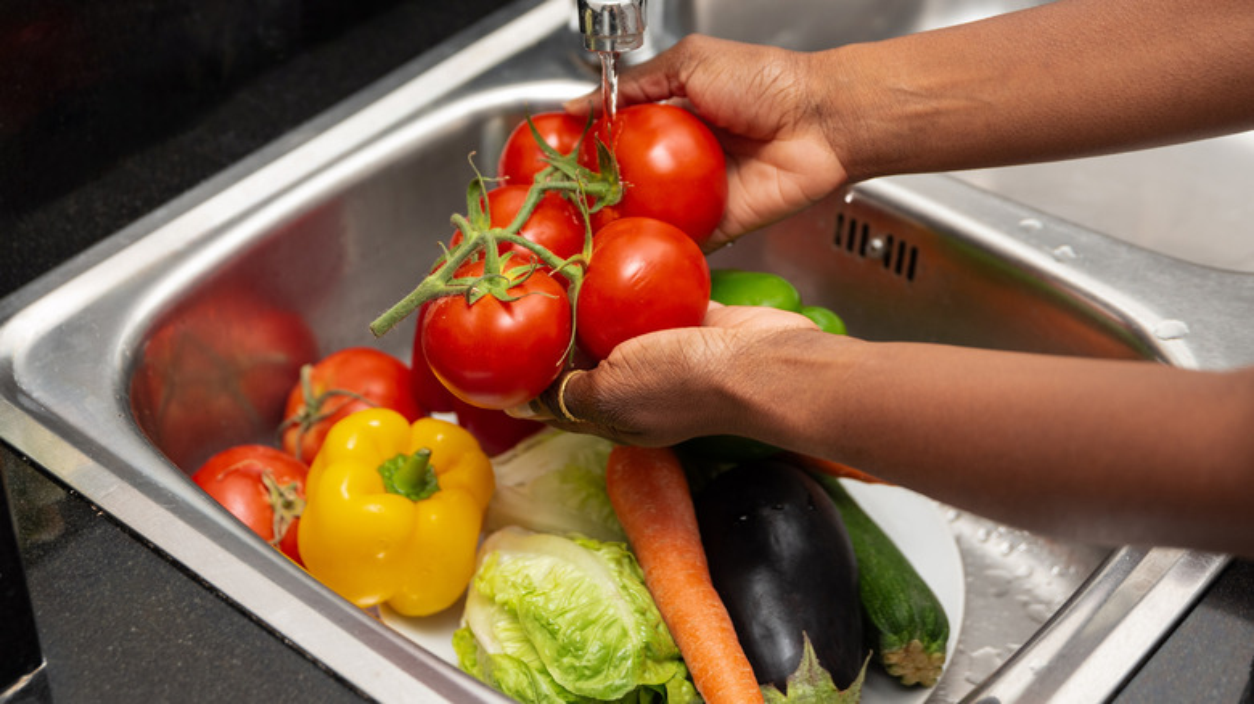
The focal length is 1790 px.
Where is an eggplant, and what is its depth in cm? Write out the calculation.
Position in the image: (783, 569)
Endpoints: (740, 465), (841, 688)
Apparent span = sqrt((841 - 740)^2 + (688 - 465)^2) = 245 px
Actual span ≈ 12.2 cm
Distance = focal length * actual span / apparent span = 1790 * 12.2 / 245 = 89.1 cm
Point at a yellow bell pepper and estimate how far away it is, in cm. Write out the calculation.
Position in the image: (396, 511)
Endpoints: (380, 603), (409, 423)
Apparent span = sqrt((409 - 380)^2 + (603 - 423)^2) = 182 px
Actual span ≈ 9.4 cm
Distance = focal length * actual span / apparent span = 1790 * 9.4 / 182 = 92.5 cm
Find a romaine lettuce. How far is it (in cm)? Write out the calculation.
Position in the image: (555, 487)
Endpoints: (497, 482), (605, 492)
Apparent span = sqrt((605 - 497)^2 + (492 - 482)^2) = 108 px
Actual span ≈ 5.8 cm
Distance = focal length * actual span / apparent span = 1790 * 5.8 / 108 = 96.1 cm
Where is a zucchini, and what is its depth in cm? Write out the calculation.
Position in the image: (893, 598)
Endpoints: (835, 478), (931, 685)
Apparent span = sqrt((931 - 835)^2 + (685 - 478)^2) = 228 px
Actual span ≈ 11.5 cm
Distance = focal length * actual span / apparent span = 1790 * 11.5 / 228 = 90.3 cm
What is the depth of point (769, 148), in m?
0.982
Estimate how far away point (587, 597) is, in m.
0.879
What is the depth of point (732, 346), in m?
0.827
